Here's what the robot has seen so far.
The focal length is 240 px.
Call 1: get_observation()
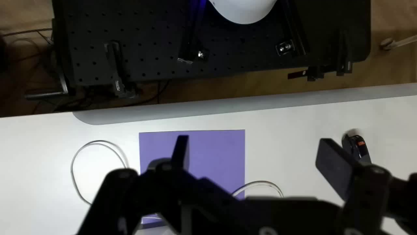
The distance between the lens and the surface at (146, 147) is 56 centimetres.
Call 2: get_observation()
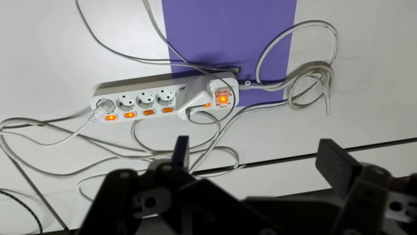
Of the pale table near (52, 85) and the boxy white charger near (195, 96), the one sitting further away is the pale table.
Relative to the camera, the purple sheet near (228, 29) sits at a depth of 48 centimetres.
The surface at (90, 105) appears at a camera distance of 54 centimetres.
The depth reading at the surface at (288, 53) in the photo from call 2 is 52 centimetres.
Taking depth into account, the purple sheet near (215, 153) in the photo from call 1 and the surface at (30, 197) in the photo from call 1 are 42 centimetres apart.
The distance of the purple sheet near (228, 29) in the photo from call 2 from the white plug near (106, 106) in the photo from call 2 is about 29 centimetres.
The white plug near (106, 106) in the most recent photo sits 49 centimetres from the camera.
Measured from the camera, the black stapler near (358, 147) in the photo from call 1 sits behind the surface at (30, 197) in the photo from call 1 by 10 centimetres.
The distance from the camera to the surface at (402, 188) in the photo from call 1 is 11 centimetres.
